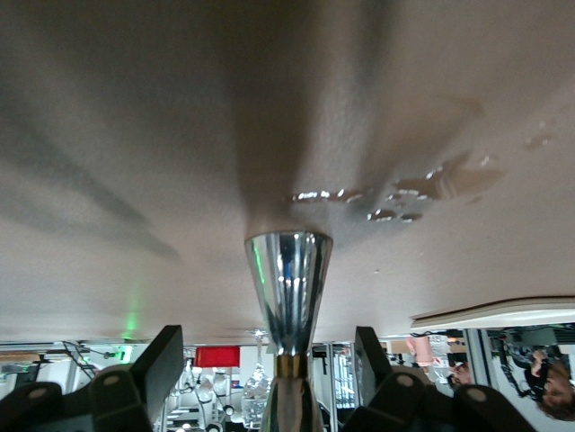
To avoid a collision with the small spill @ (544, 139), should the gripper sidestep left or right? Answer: Left
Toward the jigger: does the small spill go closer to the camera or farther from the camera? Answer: Farther
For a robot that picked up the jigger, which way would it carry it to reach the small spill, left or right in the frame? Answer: Right
